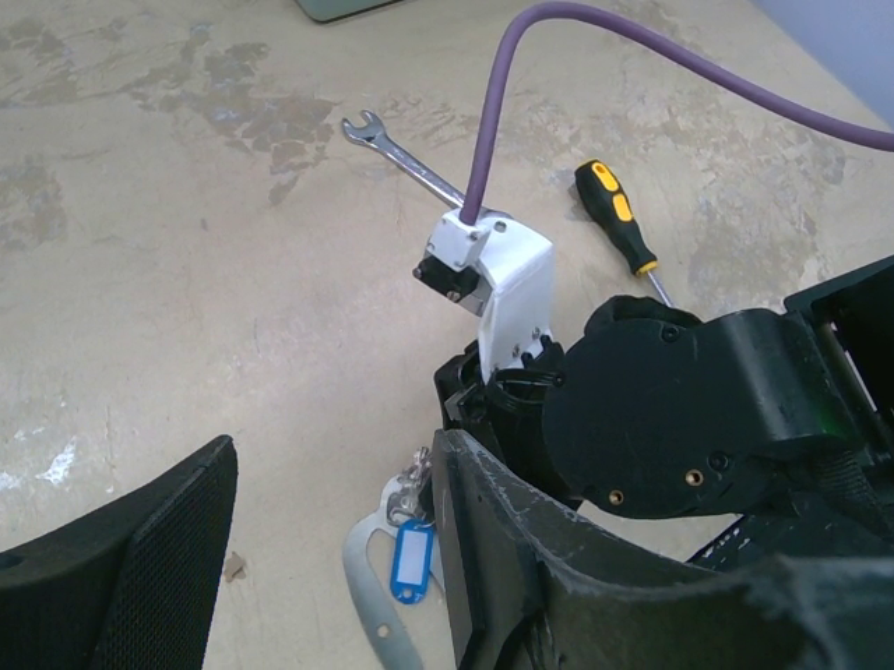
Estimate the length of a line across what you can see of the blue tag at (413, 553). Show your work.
Real size ≈ 4.9 cm
Edges: (406, 604), (418, 519)
Size in the image = √((418 - 406)² + (604 - 519)²) = 86 px
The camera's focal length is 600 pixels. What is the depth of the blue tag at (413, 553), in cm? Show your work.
Depth = focal length × real size / size in the image = 600 × 4.9 / 86 = 34.2 cm
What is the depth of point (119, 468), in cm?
36.6
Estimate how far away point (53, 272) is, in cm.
41.4
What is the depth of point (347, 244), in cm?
45.1
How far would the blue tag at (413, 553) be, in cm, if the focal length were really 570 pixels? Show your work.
Depth = focal length × real size / size in the image = 570 × 4.9 / 86 = 32.5 cm
